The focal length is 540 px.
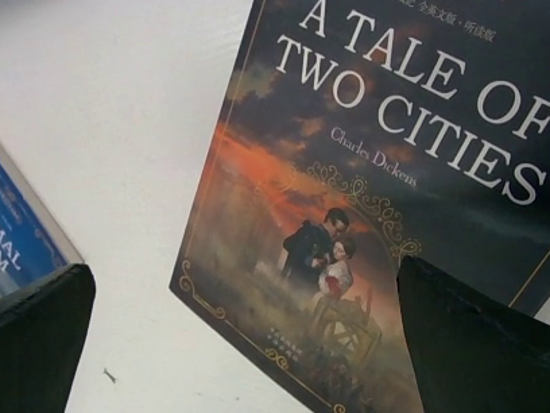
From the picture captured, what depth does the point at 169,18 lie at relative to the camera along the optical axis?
25.3 centimetres

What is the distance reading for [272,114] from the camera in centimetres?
21.4

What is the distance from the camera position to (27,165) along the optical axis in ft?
1.15

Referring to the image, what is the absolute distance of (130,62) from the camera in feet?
0.90

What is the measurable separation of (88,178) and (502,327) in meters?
0.28

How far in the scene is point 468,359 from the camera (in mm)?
100

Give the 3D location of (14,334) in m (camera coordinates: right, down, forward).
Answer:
(-0.050, 0.024, 0.100)

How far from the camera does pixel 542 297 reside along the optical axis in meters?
0.17

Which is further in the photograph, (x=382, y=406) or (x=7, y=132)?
(x=7, y=132)

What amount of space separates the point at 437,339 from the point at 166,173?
0.20 metres

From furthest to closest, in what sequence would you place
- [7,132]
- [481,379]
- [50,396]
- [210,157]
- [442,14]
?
1. [7,132]
2. [210,157]
3. [442,14]
4. [50,396]
5. [481,379]

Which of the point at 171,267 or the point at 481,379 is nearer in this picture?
the point at 481,379

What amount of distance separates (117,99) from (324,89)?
0.451 ft

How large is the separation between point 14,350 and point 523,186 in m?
0.15

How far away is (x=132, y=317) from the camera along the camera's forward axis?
33.3 cm

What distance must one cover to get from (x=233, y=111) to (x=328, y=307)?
0.09 metres

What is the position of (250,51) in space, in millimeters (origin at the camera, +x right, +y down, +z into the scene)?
(-10, -62, 212)

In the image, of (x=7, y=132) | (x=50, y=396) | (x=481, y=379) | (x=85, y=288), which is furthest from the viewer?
(x=7, y=132)

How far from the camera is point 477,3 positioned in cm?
16.0

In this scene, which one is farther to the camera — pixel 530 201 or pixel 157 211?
pixel 157 211

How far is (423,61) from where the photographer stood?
0.570 feet

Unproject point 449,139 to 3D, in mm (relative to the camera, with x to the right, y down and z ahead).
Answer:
(57, -22, 176)

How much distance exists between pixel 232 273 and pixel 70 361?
0.12 m
